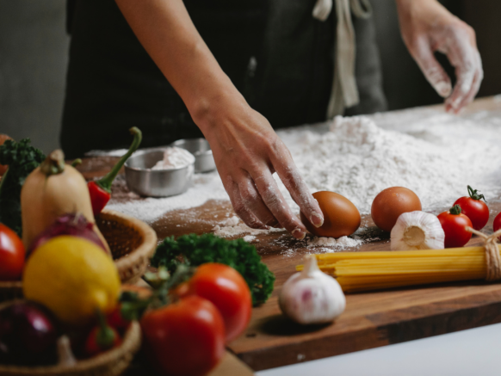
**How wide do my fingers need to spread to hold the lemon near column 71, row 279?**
59mm

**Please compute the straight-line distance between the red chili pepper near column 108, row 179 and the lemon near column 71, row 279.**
165mm

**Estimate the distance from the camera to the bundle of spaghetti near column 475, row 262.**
729mm

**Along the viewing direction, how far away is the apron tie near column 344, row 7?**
1224mm

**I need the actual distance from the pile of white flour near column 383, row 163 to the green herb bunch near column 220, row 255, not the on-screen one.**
322mm

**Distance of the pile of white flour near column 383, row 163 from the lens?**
970mm

